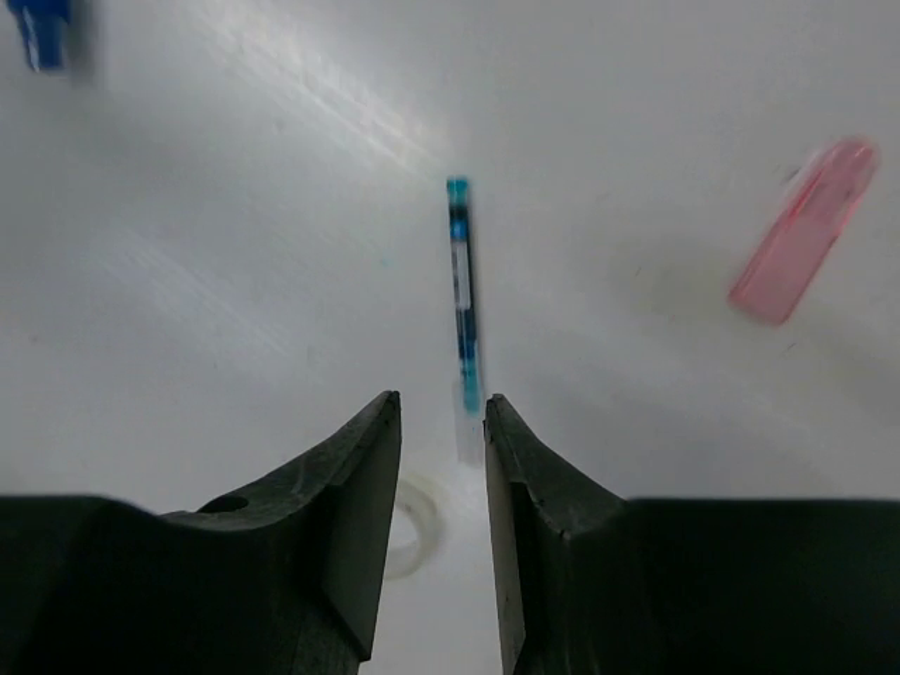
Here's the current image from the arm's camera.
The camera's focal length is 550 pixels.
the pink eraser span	8.8 cm
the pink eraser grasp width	2.9 cm
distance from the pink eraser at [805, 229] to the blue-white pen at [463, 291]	15.7 cm
